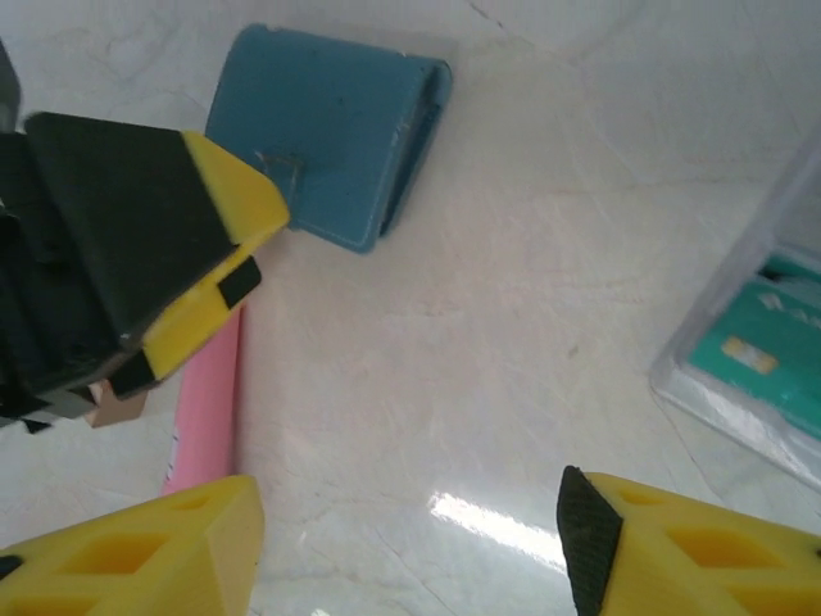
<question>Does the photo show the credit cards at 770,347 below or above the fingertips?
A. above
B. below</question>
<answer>A.</answer>
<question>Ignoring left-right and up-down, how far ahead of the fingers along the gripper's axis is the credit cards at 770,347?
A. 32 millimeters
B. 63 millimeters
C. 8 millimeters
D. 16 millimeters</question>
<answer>A.</answer>
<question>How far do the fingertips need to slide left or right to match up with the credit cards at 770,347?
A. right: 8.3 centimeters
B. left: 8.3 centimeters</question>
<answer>A.</answer>
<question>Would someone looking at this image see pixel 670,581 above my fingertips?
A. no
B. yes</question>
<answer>A.</answer>
